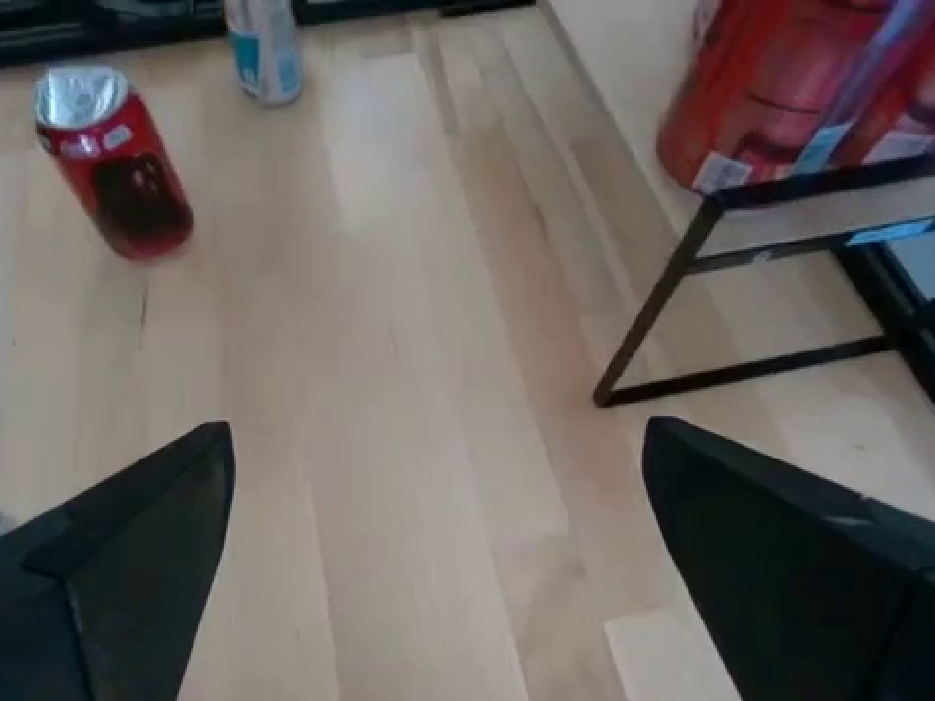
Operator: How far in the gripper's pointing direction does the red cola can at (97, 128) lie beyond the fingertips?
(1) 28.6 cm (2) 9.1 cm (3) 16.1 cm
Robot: (1)
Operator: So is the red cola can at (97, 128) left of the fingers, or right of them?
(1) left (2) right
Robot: (1)
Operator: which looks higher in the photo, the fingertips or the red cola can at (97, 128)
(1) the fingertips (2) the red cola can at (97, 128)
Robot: (2)
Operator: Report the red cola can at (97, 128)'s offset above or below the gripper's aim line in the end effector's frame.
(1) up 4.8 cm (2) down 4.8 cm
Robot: (1)
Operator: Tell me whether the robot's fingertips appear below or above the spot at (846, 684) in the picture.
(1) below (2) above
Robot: (2)
